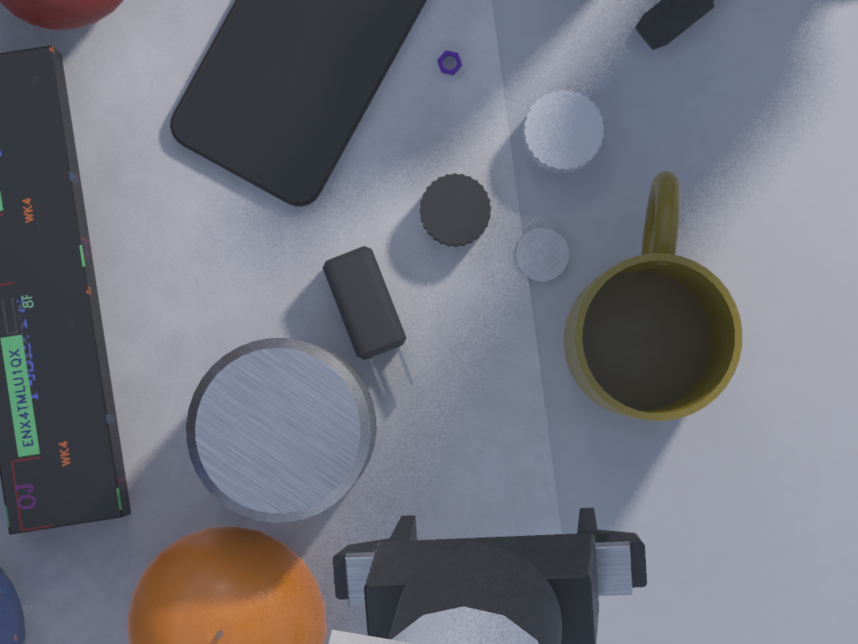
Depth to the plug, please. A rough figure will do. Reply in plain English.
The camera sees the plug at a depth of 4 feet.
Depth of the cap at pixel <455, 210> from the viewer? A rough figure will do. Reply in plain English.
The photo places the cap at pixel <455, 210> at a depth of 4 feet.
